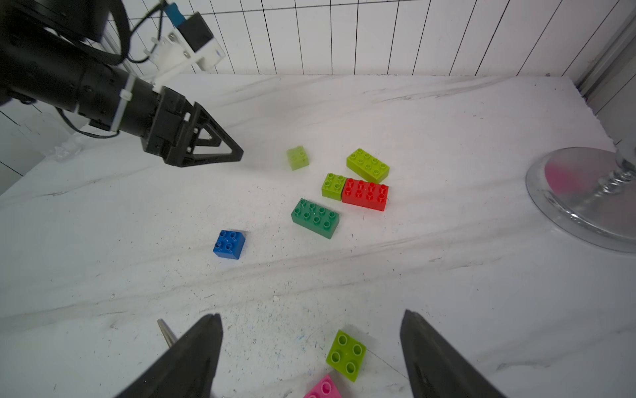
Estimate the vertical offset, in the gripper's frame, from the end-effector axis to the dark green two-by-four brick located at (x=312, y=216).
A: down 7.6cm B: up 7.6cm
A
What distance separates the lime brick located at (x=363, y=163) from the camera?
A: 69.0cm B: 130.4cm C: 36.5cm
C
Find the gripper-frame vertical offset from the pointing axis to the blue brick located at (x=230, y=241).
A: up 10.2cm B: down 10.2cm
B
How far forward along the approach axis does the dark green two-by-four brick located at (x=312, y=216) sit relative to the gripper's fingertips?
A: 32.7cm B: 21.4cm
B
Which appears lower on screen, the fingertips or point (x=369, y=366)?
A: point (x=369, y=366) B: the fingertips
A
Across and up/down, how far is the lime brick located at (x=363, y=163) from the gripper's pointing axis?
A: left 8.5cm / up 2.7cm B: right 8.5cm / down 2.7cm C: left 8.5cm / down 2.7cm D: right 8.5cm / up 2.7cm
B
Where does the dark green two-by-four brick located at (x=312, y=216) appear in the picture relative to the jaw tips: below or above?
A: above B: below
A
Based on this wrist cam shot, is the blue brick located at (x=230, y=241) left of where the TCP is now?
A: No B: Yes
B
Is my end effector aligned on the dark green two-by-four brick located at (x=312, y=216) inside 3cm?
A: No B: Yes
A
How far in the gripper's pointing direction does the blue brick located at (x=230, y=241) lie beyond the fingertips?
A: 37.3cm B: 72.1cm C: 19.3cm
C
